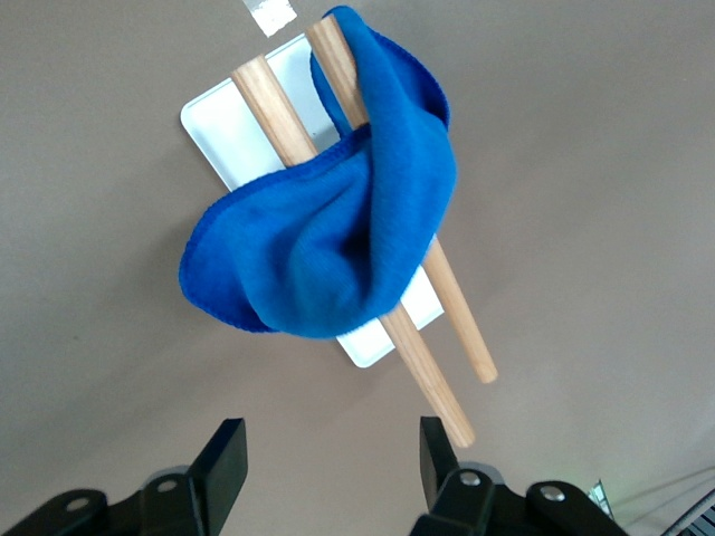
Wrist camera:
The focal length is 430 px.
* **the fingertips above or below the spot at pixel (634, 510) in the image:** above
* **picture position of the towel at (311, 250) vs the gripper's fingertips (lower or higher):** higher
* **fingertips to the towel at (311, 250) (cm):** 7.1
